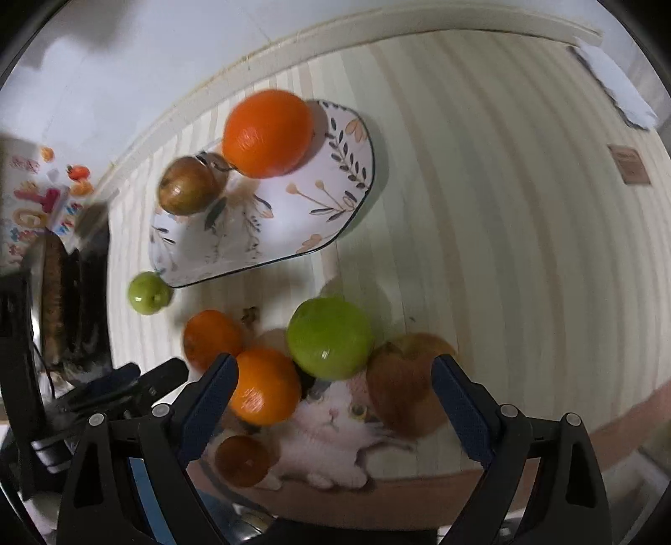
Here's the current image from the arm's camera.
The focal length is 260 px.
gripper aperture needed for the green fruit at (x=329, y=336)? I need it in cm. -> 5.7
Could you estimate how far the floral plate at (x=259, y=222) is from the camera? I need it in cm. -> 23.2
